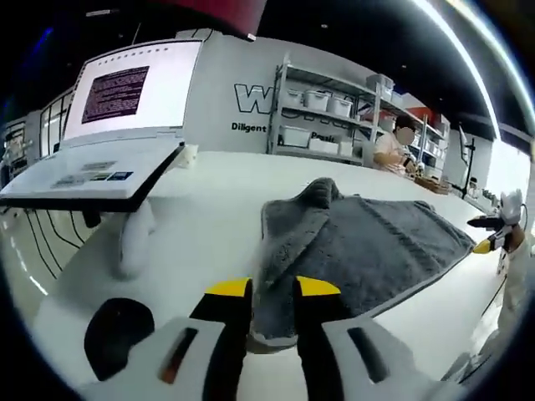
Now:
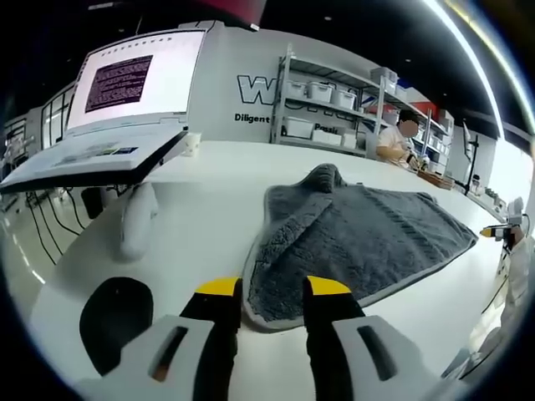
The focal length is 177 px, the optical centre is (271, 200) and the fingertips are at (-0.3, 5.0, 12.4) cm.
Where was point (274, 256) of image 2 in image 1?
[275, 275]
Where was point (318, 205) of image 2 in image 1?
[315, 221]
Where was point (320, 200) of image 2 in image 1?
[318, 217]
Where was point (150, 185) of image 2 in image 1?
[147, 201]
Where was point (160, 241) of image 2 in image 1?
[158, 258]
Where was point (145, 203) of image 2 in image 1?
[142, 220]
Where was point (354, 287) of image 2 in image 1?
[350, 302]
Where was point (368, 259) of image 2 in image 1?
[364, 274]
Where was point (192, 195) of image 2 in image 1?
[189, 210]
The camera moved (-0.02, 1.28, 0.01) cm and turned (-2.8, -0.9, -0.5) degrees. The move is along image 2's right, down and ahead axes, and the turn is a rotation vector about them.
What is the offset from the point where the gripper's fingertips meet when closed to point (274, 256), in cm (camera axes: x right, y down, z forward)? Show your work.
Match in image 1: (275, 275)
Lens distortion: too large to triangulate
Depth ≈ 18.1 cm
Right of the camera ≈ 0.4 cm
Down from the camera ≈ 6.0 cm
From the fingertips = (right, down, depth) − fingertips = (0.4, 6.0, 18.1) − (-0.3, 5.0, 12.4) = (0.7, 1.0, 5.7) cm
Between the fingers? no
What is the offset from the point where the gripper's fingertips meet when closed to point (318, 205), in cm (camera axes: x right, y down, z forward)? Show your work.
Match in image 1: (315, 221)
Lens distortion: small
Without the rotation = (315, 221) rotated by (2.8, 0.9, 0.5) degrees = (318, 213)
Shift in y = 213 − 205 = 8 px, too small to triangulate
Depth ≈ 29.5 cm
Right of the camera ≈ 8.1 cm
Down from the camera ≈ 0.8 cm
From the fingertips = (right, down, depth) − fingertips = (8.1, 0.8, 29.5) − (-0.3, 5.0, 12.4) = (8.4, -4.2, 17.1) cm
Between the fingers? no
